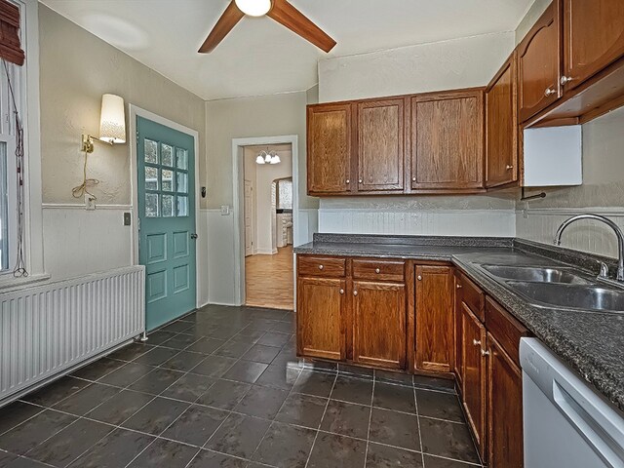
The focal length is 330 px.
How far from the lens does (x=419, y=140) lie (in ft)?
8.54

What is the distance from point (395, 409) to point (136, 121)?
10.6ft

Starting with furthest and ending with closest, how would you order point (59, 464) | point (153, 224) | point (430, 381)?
1. point (153, 224)
2. point (430, 381)
3. point (59, 464)

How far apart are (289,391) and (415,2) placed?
2765 millimetres

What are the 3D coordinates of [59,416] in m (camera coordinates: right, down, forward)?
(-1.45, 1.05, 1.91)

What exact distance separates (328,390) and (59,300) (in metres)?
1.94

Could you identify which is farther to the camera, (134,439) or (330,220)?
(330,220)

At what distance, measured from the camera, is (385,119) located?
105 inches

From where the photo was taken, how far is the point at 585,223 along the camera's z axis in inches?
66.2

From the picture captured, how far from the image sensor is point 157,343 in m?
3.01

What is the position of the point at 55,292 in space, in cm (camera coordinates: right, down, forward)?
(-175, 39, 225)

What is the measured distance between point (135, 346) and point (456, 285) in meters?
2.72

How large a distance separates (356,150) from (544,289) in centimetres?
171

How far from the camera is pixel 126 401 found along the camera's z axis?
2076mm

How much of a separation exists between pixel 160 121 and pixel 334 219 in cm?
208

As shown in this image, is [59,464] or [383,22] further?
[383,22]

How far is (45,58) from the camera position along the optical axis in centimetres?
230

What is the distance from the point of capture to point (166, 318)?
3.54 m

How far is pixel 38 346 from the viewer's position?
7.06 ft

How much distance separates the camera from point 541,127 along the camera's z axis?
5.85ft

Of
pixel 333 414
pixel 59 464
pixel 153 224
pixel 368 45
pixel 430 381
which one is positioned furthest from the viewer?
pixel 153 224

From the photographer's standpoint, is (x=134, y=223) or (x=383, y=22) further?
(x=134, y=223)

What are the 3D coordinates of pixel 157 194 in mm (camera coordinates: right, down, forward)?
(-1593, -407, 3414)
